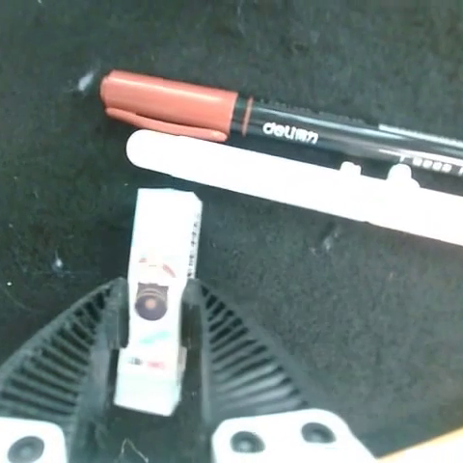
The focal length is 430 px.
- The small white eraser — how wide is it in reality?
- 1.5 cm
- How much is the distance from the yellow pencil @ (443, 446) to the white pen @ (288, 183)?
- 8.6 cm
- How long is the small white eraser, measured along its longest visible side?
- 6.4 cm
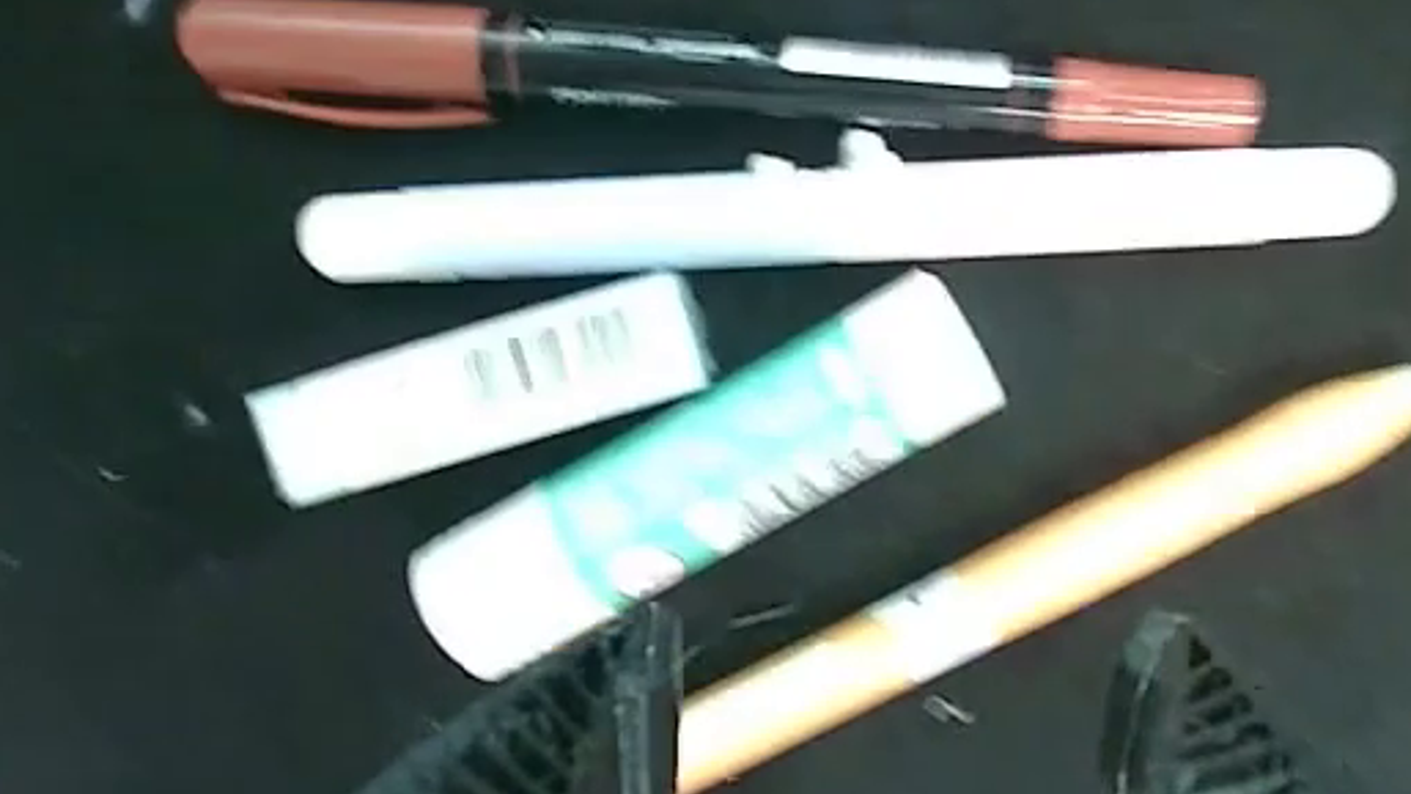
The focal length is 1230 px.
- The white stick @ (844, 215) — how wide is it in reality?
- 1.2 cm
- How much is the distance from the white stick @ (844, 215) to the green-and-white glue stick @ (715, 473)?
- 3.9 cm
- How long is the white stick @ (844, 215), measured along its longest visible side?
- 14.9 cm
